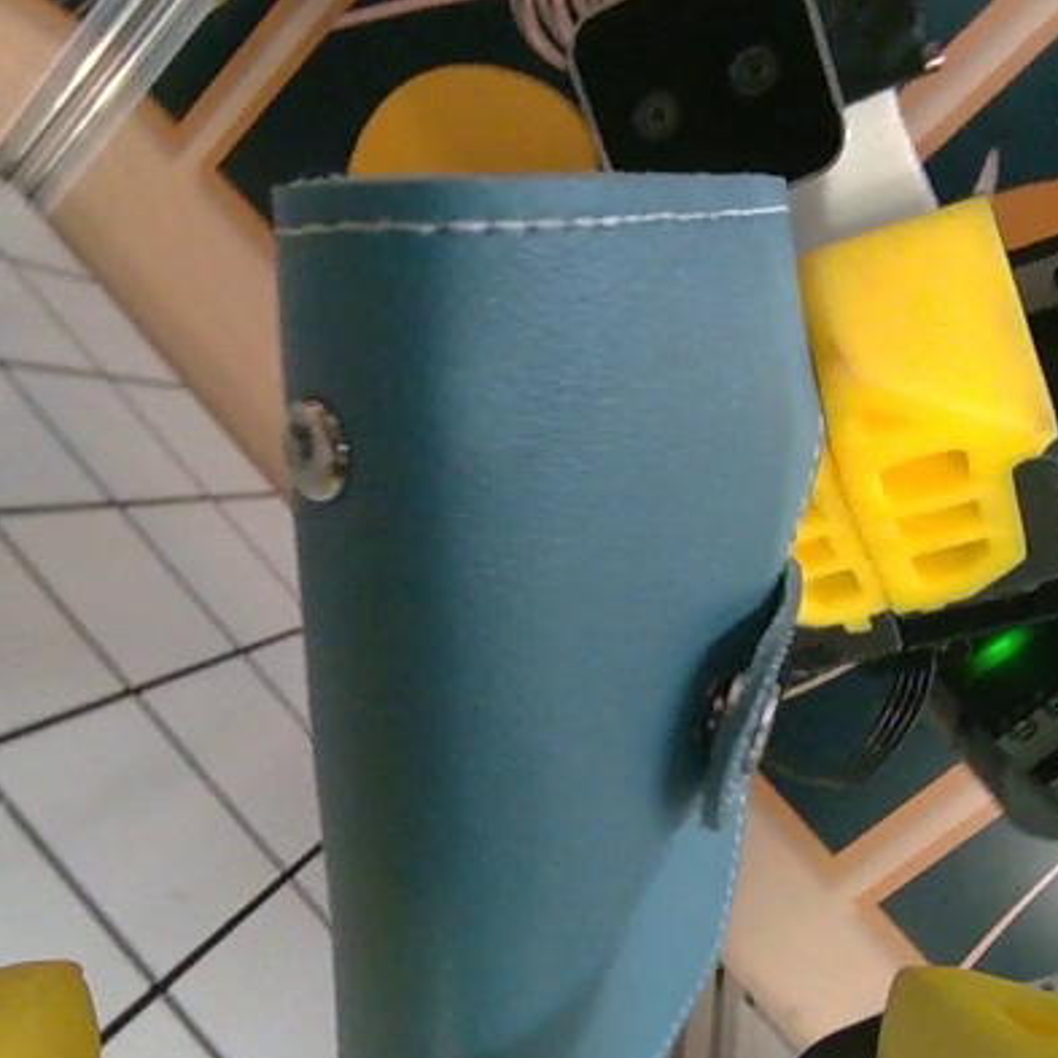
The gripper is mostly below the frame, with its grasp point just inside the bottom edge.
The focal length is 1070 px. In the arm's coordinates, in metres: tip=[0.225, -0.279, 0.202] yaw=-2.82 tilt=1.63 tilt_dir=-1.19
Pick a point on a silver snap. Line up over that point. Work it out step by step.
Silver snap: pixel (316, 448)
Spot straight below the gripper: (485, 1018)
Gap right in the picture ≈ -0.045 m
Gap up in the picture ≈ -0.002 m
Picture right, in the arm's axes = (cos(yaw), sin(yaw)) = (cos(-2.82), sin(-2.82)) = (-0.949, -0.316)
Picture up, in the arm's axes = (-sin(yaw), cos(yaw)) = (0.316, -0.949)
Move = gap right * picture right + gap up * picture up = -0.045 * (-0.949, -0.316) + (-0.002) * (0.316, -0.949) = (0.042, 0.016) m
Target = tip + move = (0.225, -0.279) + (0.042, 0.016) = (0.267, -0.263) m
Distance to move = sqrt(0.042^2 + 0.016^2) = 0.045 m
Already lined up (within 0.02 m)? 0.045 >= 0.02, so no
